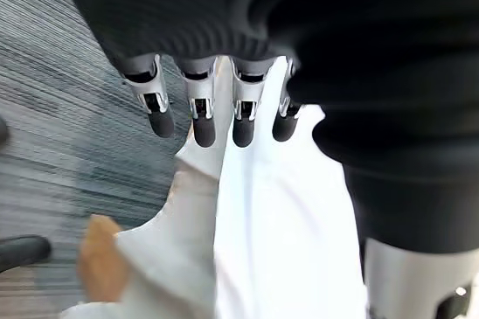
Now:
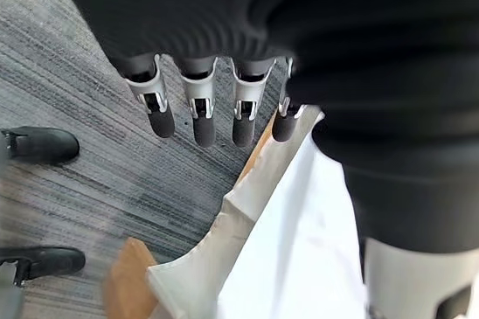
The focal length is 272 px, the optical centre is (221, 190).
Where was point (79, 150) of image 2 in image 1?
[8, 131]
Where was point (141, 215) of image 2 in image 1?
[98, 190]
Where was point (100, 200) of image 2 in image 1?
[49, 182]
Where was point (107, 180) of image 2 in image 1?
[51, 159]
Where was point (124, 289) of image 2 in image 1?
[97, 265]
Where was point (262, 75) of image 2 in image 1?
on the gripper
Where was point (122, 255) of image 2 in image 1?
[89, 233]
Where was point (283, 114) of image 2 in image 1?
on the gripper
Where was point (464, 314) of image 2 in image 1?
on the gripper
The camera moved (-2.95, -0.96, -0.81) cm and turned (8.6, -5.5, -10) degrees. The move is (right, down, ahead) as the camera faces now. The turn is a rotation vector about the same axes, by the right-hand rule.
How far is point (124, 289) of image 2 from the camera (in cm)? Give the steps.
Same point in image 1: (97, 265)
Lens distortion: small
Corrected for the turn = (97, 265) rotated by (-8.6, 5.5, 10) degrees = (108, 286)
Disparity in x = 108 - 124 = -16 px
Pixels from centre = 108 - 221 = -113 px
Depth = (focal length * move right - pixels from centre * move ahead) / disparity = (272 * (-2.95) - (-113) * (-0.81)) / (-16) = (-802.4 - 91.53) / (-16) = -893.93 / (-16) = 55.9 cm
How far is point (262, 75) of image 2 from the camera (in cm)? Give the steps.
Same point in image 1: it moves with the camera, so can't triangulate
Estimated depth ≈ 13.5 cm
